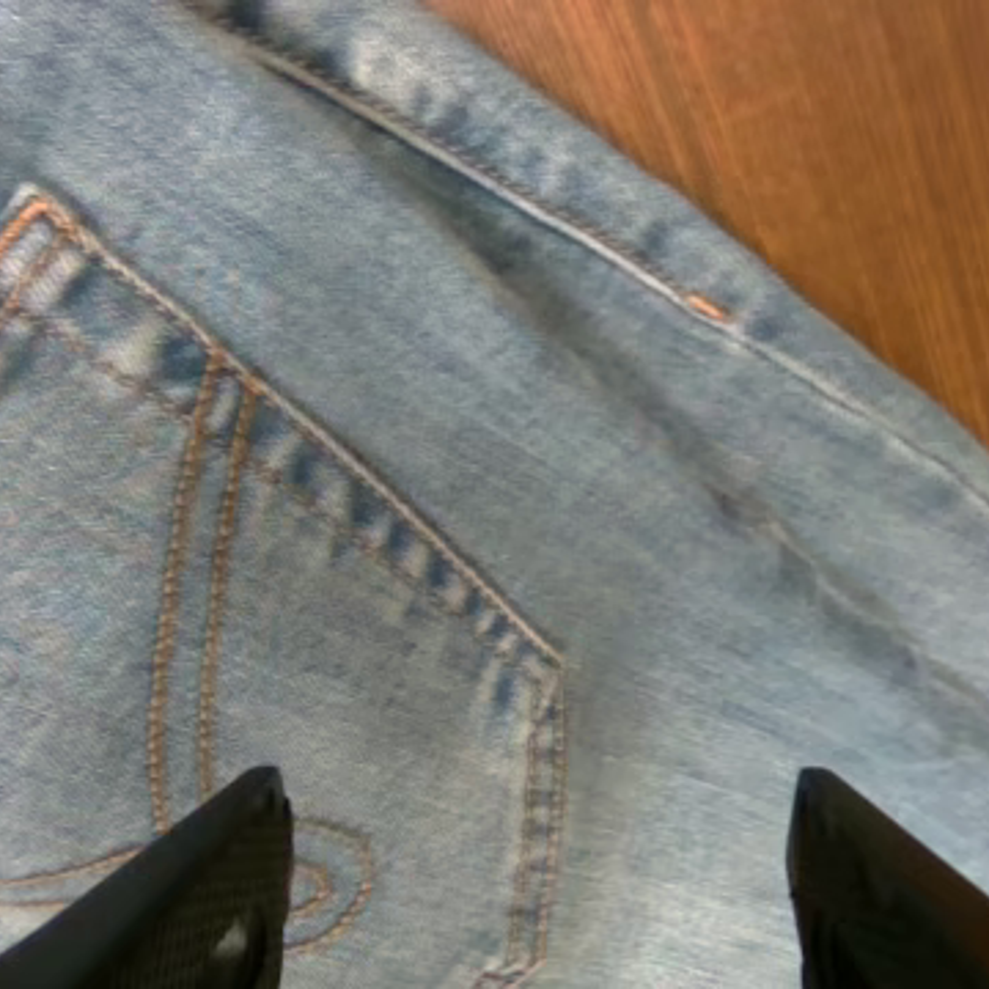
Work out how far the gripper fingertips are from the stitched back pocket at pixel (83, 633).

0.070 m

